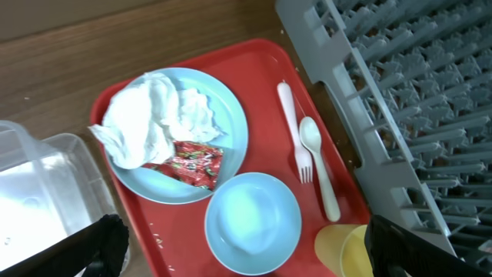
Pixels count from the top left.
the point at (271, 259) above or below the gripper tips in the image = Below
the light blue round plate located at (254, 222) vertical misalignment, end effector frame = Down 18.1 centimeters
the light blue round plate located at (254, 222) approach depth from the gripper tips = 18.7 centimeters
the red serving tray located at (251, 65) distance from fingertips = 33.3 centimeters
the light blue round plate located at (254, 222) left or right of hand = Right
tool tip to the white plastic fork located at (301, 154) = 28.5 centimeters
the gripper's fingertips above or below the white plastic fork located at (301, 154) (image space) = Below
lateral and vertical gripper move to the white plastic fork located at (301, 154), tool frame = Right 8.1 centimeters, down 10.9 centimeters
